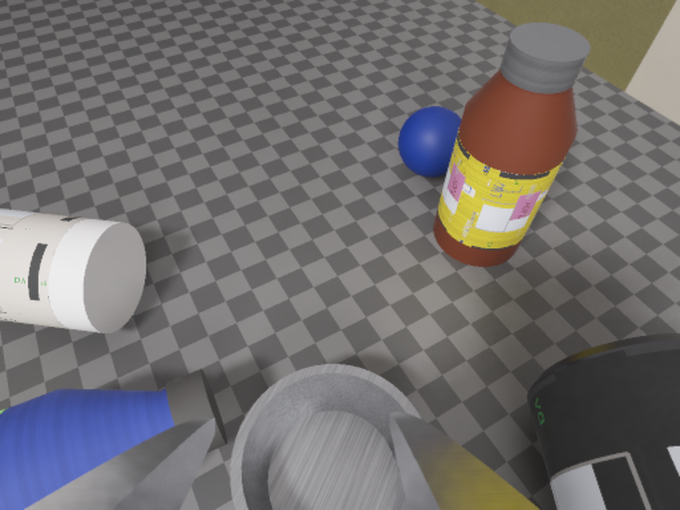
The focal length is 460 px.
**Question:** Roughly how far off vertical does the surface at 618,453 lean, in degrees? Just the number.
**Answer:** 40

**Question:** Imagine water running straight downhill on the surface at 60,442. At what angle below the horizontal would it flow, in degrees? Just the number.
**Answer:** 25

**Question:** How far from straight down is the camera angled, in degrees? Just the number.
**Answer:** 38

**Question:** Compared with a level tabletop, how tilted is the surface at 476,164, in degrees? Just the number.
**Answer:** 89

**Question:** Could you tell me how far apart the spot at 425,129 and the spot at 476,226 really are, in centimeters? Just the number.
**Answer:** 7

